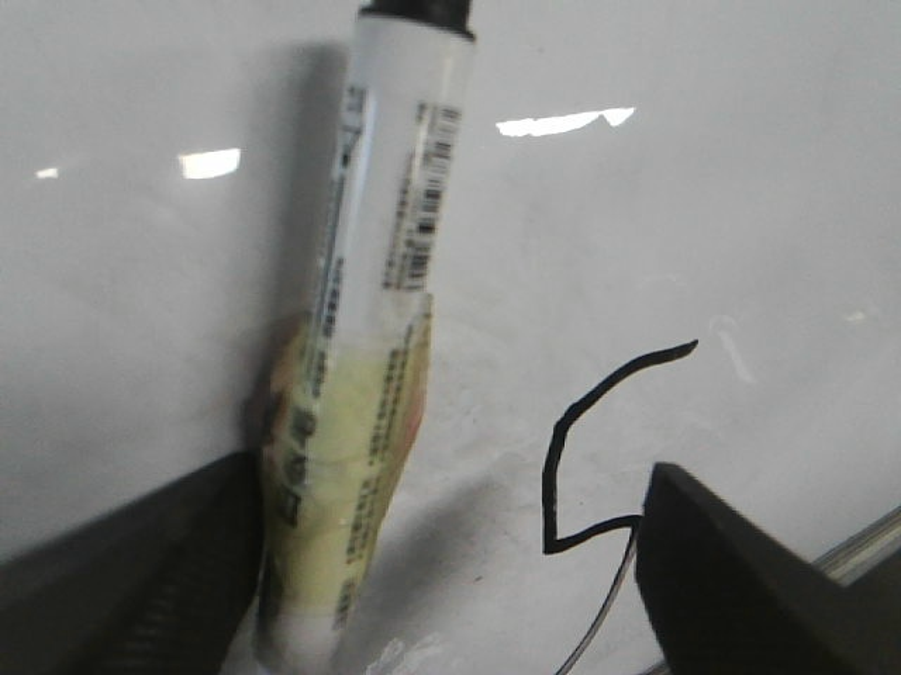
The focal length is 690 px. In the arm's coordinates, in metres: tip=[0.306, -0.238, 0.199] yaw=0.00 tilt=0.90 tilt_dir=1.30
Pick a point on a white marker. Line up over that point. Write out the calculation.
White marker: at (394, 210)
Where the gripper would land: (415, 525)
Error right in the image ≈ -0.025 m
Error up in the image ≈ 0.022 m
Image right, in the arm's axes = (cos(yaw), sin(yaw)) = (cos(0.00), sin(0.00)) = (1.000, 0.000)
Image up, in the arm's axes = (-sin(yaw), cos(yaw)) = (0.000, 1.000)
Move = error right * image right + error up * image up = -0.025 * (1.000, 0.000) + 0.022 * (0.000, 1.000) = (-0.025, 0.022) m
Goal = tip + move = (0.306, -0.238) + (-0.025, 0.022) = (0.281, -0.216) m
Distance to move = sqrt((-0.025)^2 + 0.022^2) = 0.033 m
Lined up already (within 0.02 m)? 0.033 >= 0.02, so no
